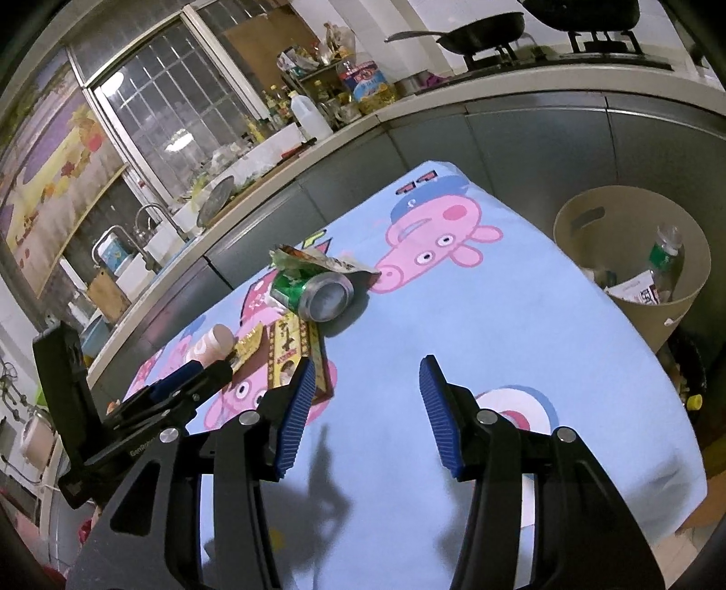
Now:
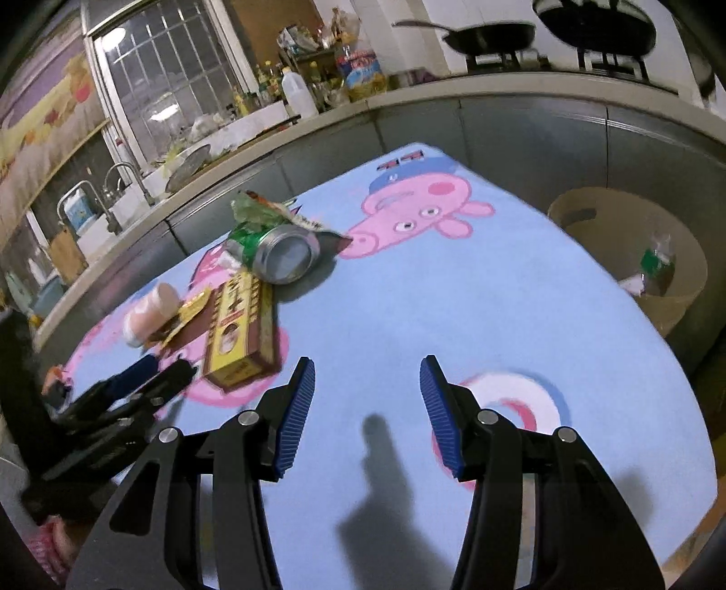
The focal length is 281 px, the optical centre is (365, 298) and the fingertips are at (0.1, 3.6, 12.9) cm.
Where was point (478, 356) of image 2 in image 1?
[486, 375]
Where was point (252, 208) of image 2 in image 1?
[288, 259]
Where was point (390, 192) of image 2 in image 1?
[410, 220]
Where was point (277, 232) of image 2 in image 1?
[315, 281]
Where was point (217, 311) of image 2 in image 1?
[273, 350]
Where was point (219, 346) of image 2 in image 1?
[279, 380]
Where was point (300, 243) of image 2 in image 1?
[337, 288]
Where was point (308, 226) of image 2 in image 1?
[341, 269]
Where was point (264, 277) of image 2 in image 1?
[309, 318]
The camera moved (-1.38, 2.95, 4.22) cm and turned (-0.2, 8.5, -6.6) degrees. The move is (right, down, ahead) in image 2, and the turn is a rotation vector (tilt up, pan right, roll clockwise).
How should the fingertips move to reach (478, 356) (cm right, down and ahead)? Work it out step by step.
In image 1: (486, 375)
Lens distortion: too large to triangulate
Depth by eye ~ 15.0 cm
Right of the camera ~ 6.5 cm
Down from the camera ~ 3.3 cm
Offset = (right, down, depth) - fingertips = (6.5, 3.3, 15.0) - (0.1, 3.6, 12.9) = (6.4, -0.3, 2.1) cm
If I closed now, would that point be between the fingertips? no
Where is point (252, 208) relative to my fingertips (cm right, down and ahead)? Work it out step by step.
In image 1: (288, 259)
Lens distortion: too large to triangulate
Depth by eye ~ 22.9 cm
Right of the camera ~ -10.2 cm
Down from the camera ~ -8.1 cm
Offset = (right, down, depth) - fingertips = (-10.2, -8.1, 22.9) - (0.1, 3.6, 12.9) = (-10.3, -11.7, 10.0) cm
If I closed now, would that point be between the fingertips? no
